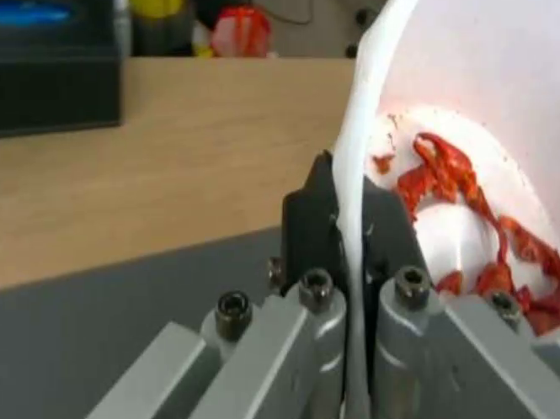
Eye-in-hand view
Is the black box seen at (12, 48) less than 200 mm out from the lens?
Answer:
no
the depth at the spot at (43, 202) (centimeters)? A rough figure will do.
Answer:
48 cm
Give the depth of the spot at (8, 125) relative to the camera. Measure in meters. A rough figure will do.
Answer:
0.48 m
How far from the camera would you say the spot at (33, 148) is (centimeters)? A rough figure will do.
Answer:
51 cm
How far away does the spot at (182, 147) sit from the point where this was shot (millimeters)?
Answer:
574 mm
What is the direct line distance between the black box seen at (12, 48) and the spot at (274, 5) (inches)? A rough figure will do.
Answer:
81 in
